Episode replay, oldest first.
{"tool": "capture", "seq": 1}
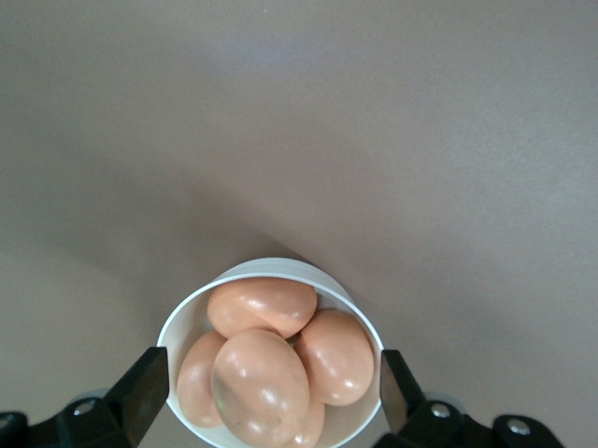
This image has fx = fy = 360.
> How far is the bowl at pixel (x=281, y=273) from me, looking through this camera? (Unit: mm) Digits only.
178
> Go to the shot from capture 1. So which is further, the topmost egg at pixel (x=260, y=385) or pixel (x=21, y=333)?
pixel (x=21, y=333)
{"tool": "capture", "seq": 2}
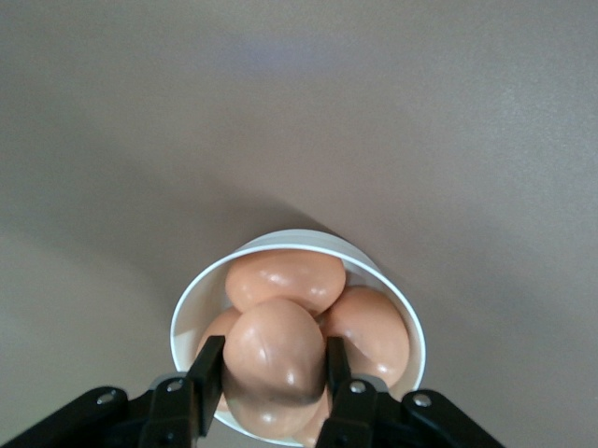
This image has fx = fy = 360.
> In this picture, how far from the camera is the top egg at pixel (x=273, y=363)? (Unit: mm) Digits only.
138
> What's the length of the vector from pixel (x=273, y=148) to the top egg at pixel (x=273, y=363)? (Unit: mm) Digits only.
99
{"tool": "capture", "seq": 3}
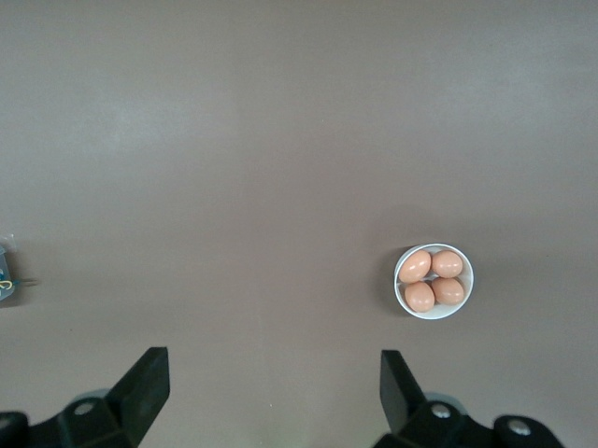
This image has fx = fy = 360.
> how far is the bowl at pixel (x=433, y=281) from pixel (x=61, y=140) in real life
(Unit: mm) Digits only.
611
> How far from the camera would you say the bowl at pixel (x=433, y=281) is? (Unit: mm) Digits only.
562
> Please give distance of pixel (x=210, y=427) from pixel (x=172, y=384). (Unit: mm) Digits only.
105
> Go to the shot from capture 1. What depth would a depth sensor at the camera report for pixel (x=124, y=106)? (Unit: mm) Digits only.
187
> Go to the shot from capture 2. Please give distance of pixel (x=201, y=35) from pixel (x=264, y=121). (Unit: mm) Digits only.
47
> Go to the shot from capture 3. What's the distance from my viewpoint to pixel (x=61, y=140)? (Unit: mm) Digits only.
545
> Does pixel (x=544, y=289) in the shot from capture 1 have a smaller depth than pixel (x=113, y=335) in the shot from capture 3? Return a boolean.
true
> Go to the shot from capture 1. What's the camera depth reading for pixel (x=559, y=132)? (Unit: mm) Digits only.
185
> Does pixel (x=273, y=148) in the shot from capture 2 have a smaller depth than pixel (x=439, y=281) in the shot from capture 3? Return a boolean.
true
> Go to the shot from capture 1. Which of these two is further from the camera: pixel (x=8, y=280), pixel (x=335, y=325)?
pixel (x=8, y=280)
